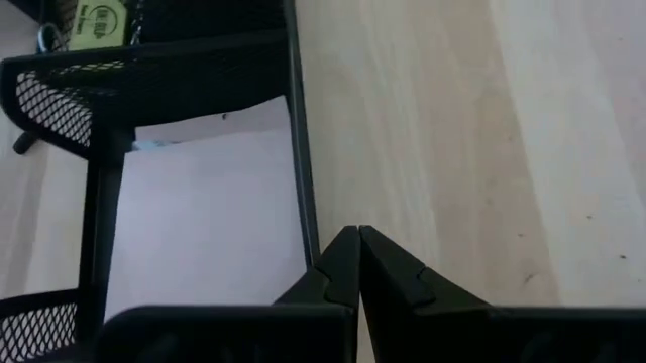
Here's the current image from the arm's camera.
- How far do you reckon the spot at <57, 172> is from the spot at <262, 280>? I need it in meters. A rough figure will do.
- Between the spot at <57, 172> and the spot at <262, 280>, the distance is 0.12 metres.
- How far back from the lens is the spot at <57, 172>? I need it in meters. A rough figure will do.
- As far as I can tell, the spot at <57, 172> is 0.16 metres from the camera.
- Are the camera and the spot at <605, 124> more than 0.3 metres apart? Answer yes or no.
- No.
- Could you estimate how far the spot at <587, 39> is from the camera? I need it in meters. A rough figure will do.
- The depth of the spot at <587, 39> is 0.17 metres.
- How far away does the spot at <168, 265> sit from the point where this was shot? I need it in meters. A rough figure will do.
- The spot at <168, 265> lies at roughly 0.14 metres from the camera.
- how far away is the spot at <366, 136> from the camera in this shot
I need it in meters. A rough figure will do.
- The spot at <366, 136> is at a depth of 0.16 metres.
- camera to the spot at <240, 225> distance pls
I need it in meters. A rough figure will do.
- The estimated depth of the spot at <240, 225> from the camera is 0.15 metres.
